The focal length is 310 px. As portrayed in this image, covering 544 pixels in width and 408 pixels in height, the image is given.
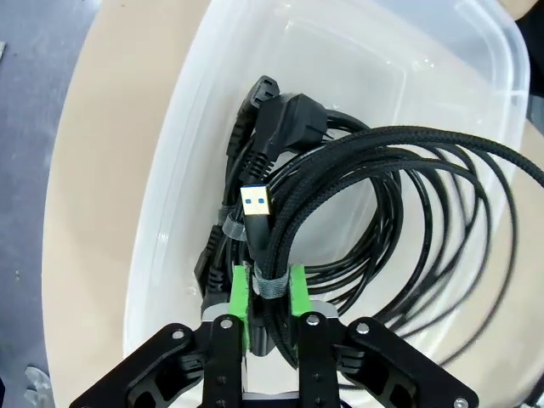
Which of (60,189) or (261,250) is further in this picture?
(60,189)

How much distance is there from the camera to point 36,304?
3.536ft

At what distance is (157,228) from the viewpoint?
0.423 ft

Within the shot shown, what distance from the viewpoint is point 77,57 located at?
2.957ft

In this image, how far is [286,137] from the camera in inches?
6.89

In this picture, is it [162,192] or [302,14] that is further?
[302,14]

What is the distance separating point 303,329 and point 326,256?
0.182m

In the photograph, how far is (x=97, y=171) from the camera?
226 mm

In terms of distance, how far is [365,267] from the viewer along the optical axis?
0.255 m

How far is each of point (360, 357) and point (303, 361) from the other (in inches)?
0.91

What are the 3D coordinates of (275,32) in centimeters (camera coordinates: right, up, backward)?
(0.4, 14.1, -21.8)

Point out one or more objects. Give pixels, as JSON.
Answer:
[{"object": "braided coil", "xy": [408, 149]}, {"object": "clear bin", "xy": [171, 195]}]

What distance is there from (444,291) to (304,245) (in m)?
0.128

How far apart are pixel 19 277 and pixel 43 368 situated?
55.9cm

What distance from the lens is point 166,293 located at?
10.03 inches

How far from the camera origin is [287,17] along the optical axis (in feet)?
0.708

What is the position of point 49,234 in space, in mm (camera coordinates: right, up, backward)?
(-202, -23, -229)

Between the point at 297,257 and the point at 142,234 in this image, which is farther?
the point at 297,257
